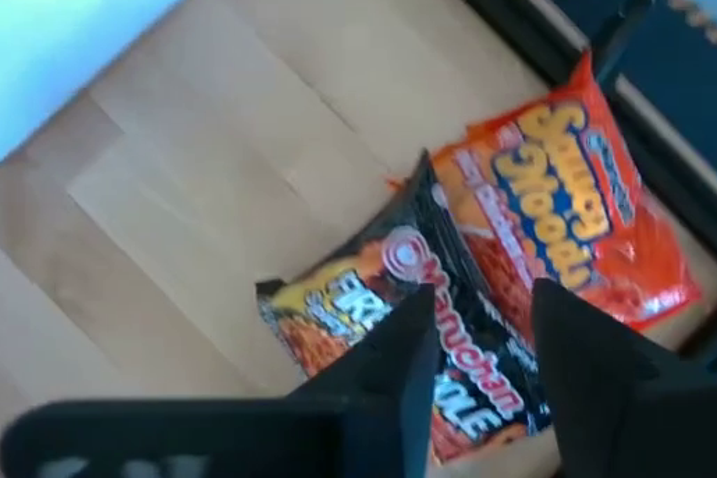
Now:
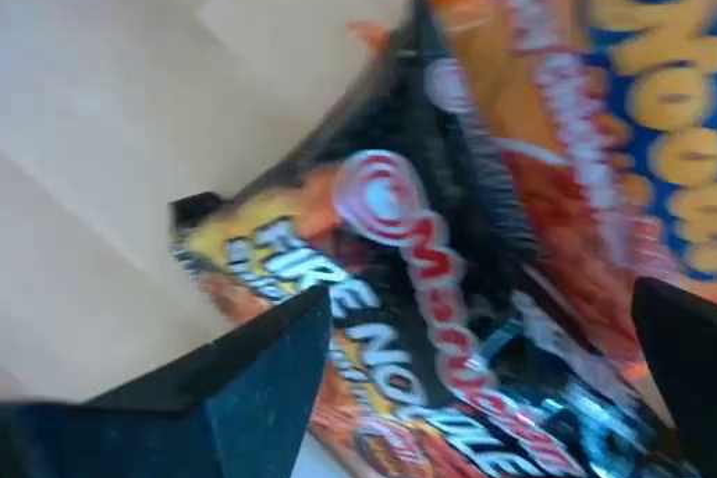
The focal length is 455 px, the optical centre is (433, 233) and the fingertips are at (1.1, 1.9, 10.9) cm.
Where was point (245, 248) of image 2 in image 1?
[320, 295]
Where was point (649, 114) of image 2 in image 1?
[529, 210]
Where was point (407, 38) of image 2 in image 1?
[423, 177]
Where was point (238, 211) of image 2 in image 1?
[313, 274]
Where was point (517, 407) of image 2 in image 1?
[484, 356]
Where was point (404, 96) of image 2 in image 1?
[421, 201]
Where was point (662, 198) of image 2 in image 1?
[541, 249]
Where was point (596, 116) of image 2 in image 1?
[506, 212]
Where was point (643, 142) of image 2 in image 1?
[528, 224]
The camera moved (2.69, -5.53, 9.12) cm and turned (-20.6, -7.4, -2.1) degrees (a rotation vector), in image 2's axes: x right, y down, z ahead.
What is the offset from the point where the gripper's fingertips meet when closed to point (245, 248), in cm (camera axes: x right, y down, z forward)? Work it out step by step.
Same point in image 1: (320, 295)
Lens distortion: small
Corrected for the turn = (320, 295) rotated by (20.6, 7.4, 2.1) degrees = (381, 126)
Disparity in x = 381 − 245 = 136 px
Pixels from centre = 381 − 433 = -52 px
Depth = (focal length × move right − pixels from centre × move ahead) ÷ disparity = (455 × 2.69 − (-52) × 9.12) ÷ 136 = (1223.95 − (-474.24)) ÷ 136 = 1698.19 ÷ 136 = 12.5 cm
Right of the camera = (x − centre x) × depth ÷ focal length = (245 − 433) × 12.5 ÷ 455 = -5.2 cm
Down from the camera = (y − centre y) × depth ÷ focal length = (248 − 233) × 12.5 ÷ 455 = 0.4 cm
Offset = (right, down, depth) − fingertips = (-5.2, 0.4, 12.5) − (1.1, 1.9, 10.9) = (-6.3, -1.5, 1.6) cm
Between the fingers? no
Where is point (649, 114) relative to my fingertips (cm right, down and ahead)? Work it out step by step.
Same point in image 1: (529, 210)
Lens distortion: small
Corrected for the turn = (529, 210) rotated by (20.6, 7.4, 2.1) degrees = (609, 36)
Disparity in y = 36 − 114 = -78 px
Pixels from centre = 36 − 233 = -197 px
Depth = (focal length × move down − pixels from centre × move ahead) ÷ disparity = (455 × (-5.53) − (-197) × 9.12) ÷ (-78) = (-2516.15 − (-1796.64)) ÷ (-78) = -719.51 ÷ (-78) = 9.2 cm
Right of the camera = (x − centre x) × depth ÷ focal length = (649 − 433) × 9.2 ÷ 455 = 4.4 cm
Down from the camera = (y − centre y) × depth ÷ focal length = (114 − 233) × 9.2 ÷ 455 = -2.4 cm
Offset = (right, down, depth) − fingertips = (4.4, -2.4, 9.2) − (1.1, 1.9, 10.9) = (3.3, -4.3, -1.7) cm
Between the fingers? no
